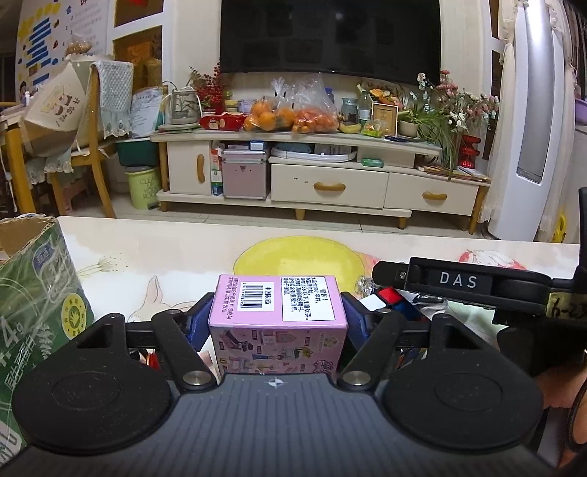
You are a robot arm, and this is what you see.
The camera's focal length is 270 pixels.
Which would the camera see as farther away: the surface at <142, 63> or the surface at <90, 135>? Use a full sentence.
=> Of the surface at <142, 63> and the surface at <90, 135>, the camera is farther from the surface at <142, 63>.
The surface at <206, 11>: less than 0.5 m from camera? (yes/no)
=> no
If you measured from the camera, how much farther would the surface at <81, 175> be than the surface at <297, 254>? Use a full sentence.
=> The depth gap between the surface at <297, 254> and the farther surface at <81, 175> is 1.04 m.
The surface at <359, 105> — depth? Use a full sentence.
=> Looking through the camera, the surface at <359, 105> is about 1.31 m away.
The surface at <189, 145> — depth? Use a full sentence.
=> Judging by eye, the surface at <189, 145> is 1.23 m from the camera.
